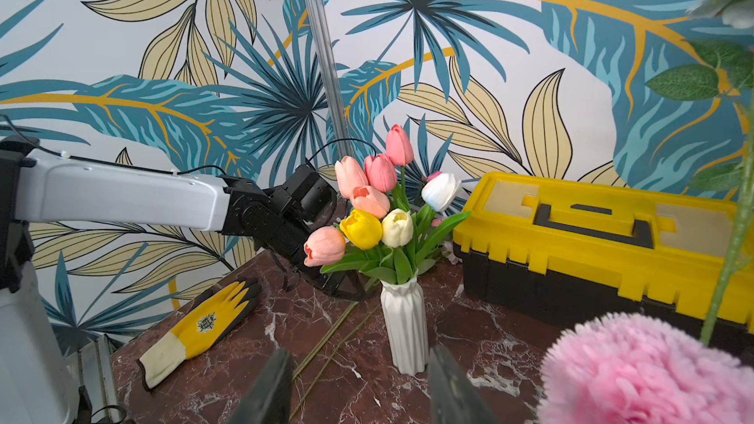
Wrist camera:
required lateral move for the frilly pink carnation @ (x=661, y=390) ... right
the white ribbed vase @ (x=406, y=324) left-right offset ... right: 6 cm
viewer distance to the white ribbed vase @ (x=406, y=324) ... 42 cm
